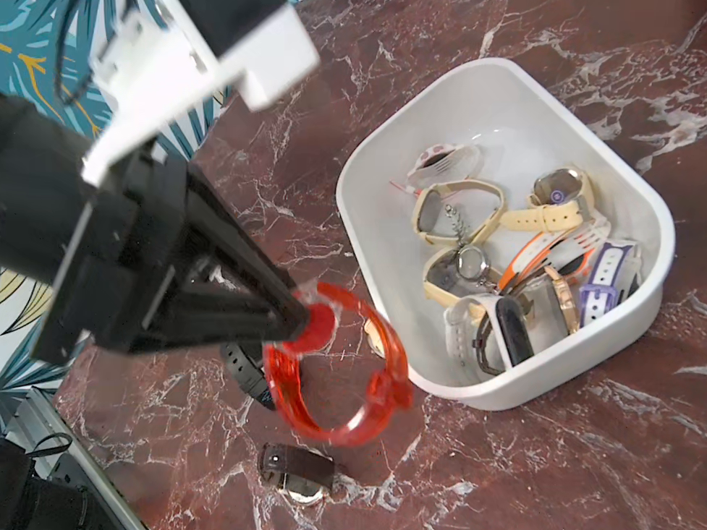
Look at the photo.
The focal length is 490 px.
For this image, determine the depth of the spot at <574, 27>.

46 cm.

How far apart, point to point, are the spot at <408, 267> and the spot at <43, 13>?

64 cm.

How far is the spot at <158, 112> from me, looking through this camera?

17 cm.

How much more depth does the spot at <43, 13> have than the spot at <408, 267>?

26 cm.

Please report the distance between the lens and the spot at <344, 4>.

73 cm.

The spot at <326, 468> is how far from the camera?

35 cm.

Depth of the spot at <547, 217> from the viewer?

31 cm.

